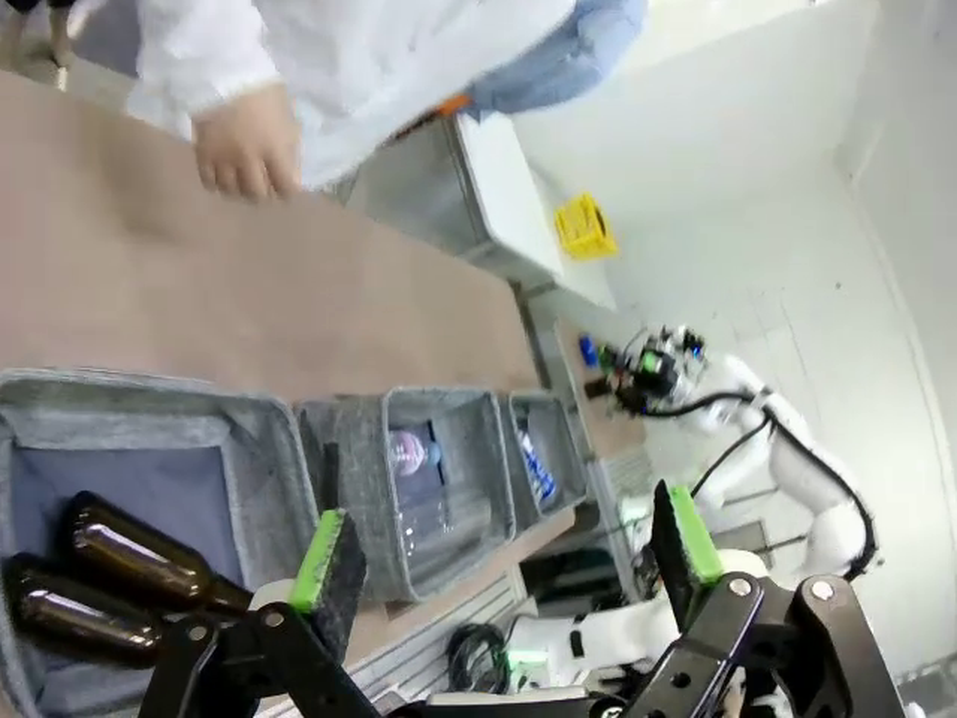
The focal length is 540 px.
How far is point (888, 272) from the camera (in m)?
2.678
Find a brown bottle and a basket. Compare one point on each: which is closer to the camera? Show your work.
Brown bottle: at (147, 564), depth ~ 31.1 cm
Basket: at (586, 238), depth ~ 226.5 cm
Depths: 31.1 < 226.5
Answer: brown bottle
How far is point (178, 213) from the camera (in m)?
0.486
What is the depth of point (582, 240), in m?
2.274
